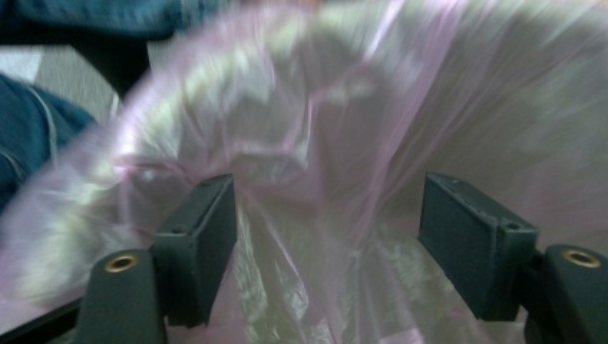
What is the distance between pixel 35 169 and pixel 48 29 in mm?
181

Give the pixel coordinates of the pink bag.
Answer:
(344,108)

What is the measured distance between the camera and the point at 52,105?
26.4cm

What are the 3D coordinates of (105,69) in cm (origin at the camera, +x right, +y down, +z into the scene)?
(-22.8, -11.8, 35.6)

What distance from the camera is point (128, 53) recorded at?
34.4 centimetres

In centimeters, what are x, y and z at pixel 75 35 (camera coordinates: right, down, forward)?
(-23.6, -14.1, 31.9)

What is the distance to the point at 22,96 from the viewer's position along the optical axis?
245 millimetres

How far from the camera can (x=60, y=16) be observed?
0.30 m

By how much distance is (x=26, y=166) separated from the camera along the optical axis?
218 mm

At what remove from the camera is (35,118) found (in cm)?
24.1

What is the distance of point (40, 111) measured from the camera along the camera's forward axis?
24.9 centimetres

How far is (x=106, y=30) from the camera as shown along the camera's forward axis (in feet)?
1.02

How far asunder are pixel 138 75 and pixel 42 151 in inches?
6.71
